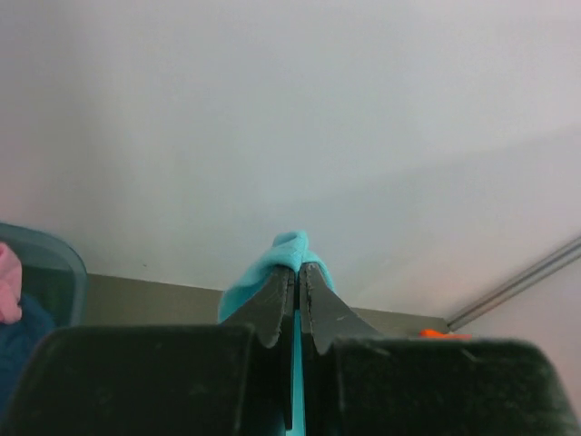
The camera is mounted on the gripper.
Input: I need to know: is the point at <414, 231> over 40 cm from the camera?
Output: yes
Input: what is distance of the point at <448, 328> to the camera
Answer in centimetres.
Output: 100.6 cm
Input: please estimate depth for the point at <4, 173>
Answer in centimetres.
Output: 38.7 cm
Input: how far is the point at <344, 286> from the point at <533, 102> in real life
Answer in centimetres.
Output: 45.9 cm
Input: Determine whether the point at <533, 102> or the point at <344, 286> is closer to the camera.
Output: the point at <533, 102>
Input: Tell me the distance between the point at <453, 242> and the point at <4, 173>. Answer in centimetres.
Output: 71.1 cm
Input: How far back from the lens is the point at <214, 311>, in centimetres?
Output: 61.7 cm
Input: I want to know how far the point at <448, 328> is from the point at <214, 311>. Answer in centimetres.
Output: 71.4 cm
